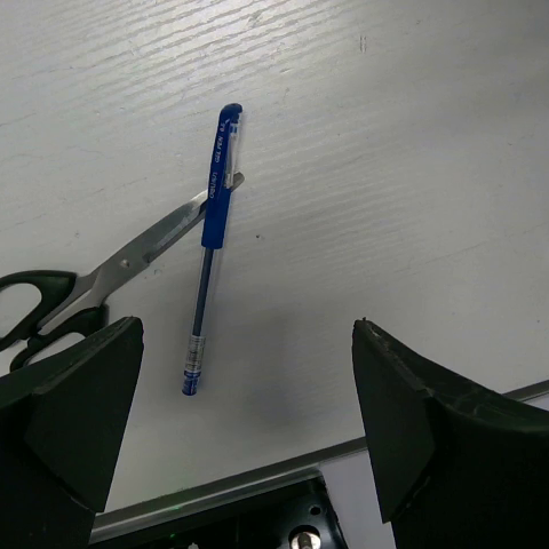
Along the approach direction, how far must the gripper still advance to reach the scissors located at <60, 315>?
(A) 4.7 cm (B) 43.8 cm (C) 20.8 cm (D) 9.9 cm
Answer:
(A) 4.7 cm
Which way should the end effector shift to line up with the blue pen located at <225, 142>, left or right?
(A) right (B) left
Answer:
(B) left
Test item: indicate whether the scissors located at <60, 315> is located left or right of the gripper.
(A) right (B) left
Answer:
(B) left
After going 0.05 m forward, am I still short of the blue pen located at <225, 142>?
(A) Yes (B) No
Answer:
(A) Yes
